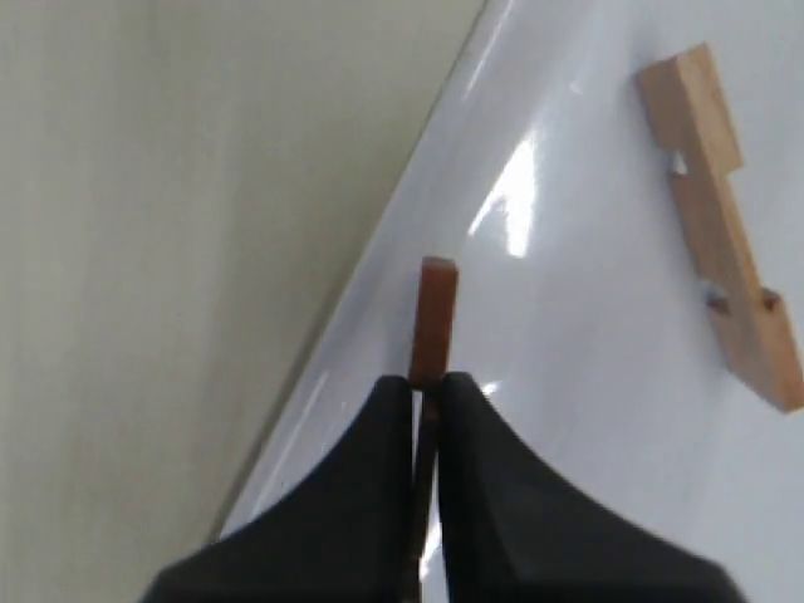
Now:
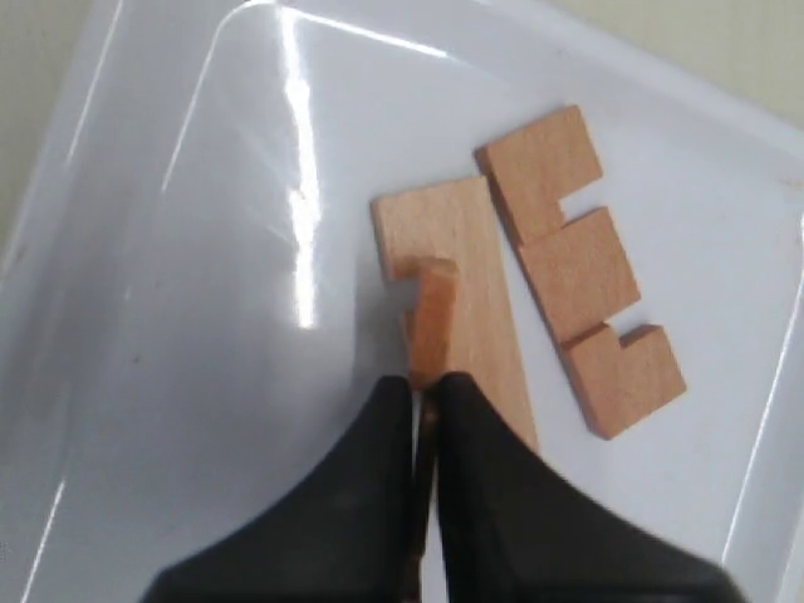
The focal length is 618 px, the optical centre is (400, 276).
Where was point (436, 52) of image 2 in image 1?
out of view
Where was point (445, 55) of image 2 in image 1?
out of view
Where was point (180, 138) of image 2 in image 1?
out of view
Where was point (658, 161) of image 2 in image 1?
out of view
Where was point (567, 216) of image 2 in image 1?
out of view
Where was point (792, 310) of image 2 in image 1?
out of view
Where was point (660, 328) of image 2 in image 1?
out of view
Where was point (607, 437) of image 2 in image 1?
out of view
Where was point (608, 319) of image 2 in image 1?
out of view
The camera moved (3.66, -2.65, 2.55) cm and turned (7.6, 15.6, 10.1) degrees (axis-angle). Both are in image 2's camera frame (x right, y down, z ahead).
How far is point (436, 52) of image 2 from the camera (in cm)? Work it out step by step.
Same point in image 1: out of view, so can't triangulate
Estimated depth ≈ 14.1 cm
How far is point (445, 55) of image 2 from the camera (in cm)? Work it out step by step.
Same point in image 1: out of view, so can't triangulate
Estimated depth ≈ 14.2 cm
